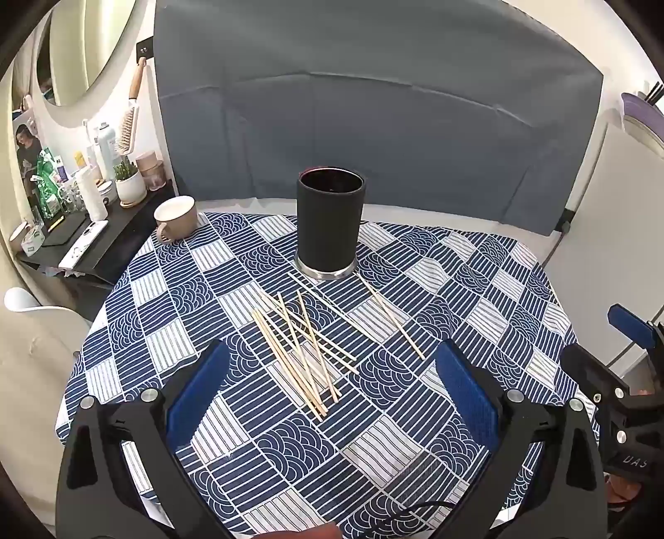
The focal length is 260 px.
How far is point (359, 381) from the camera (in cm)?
31.8
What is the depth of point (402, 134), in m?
0.488
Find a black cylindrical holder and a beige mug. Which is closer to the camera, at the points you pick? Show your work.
Black cylindrical holder: at (330, 195), depth: about 34.1 cm
Beige mug: at (176, 217), depth: about 45.0 cm
Compare the depths: 34.1 < 45.0
Closer to the camera: black cylindrical holder
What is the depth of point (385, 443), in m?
0.254
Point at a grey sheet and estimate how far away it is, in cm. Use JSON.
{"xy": [462, 107], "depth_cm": 42.3}
